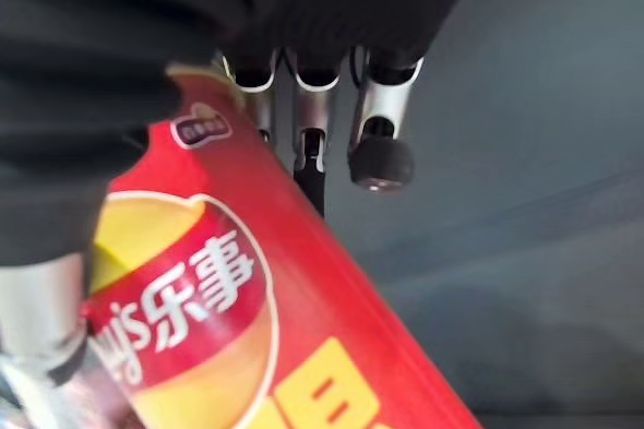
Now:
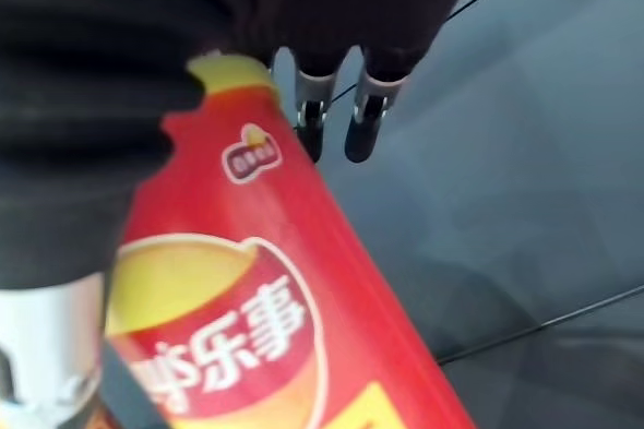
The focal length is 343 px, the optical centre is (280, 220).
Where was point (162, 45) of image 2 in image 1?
on the gripper
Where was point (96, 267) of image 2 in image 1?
on the gripper
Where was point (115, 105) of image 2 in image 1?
on the gripper
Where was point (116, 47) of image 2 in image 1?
on the gripper
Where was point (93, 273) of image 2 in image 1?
on the gripper
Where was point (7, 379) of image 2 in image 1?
on the gripper
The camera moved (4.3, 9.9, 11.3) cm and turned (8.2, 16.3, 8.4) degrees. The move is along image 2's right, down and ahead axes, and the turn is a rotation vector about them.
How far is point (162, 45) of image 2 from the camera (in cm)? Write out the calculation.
Same point in image 1: it moves with the camera, so can't triangulate
Depth by eye: about 4.7 cm
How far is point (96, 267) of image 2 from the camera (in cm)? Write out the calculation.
Same point in image 1: it moves with the camera, so can't triangulate
Depth by eye: about 6.0 cm
